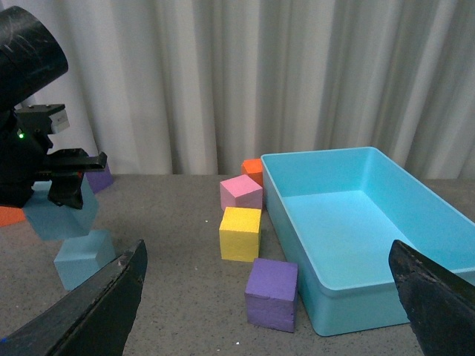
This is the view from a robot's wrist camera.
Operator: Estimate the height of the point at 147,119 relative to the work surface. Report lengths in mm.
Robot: approx. 138mm
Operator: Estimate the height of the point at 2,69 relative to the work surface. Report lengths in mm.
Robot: approx. 308mm
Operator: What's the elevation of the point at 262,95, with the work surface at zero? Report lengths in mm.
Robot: approx. 180mm
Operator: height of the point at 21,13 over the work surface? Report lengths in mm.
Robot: approx. 344mm
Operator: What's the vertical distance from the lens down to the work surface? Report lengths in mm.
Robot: approx. 346mm
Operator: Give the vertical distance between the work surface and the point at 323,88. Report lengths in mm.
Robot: approx. 202mm
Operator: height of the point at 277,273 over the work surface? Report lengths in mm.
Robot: approx. 62mm
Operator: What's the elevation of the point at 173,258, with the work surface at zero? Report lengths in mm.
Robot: approx. 0mm
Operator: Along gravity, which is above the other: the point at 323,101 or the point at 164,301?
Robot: the point at 323,101
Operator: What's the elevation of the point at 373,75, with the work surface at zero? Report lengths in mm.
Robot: approx. 228mm
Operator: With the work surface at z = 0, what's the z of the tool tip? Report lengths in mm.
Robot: approx. 275mm
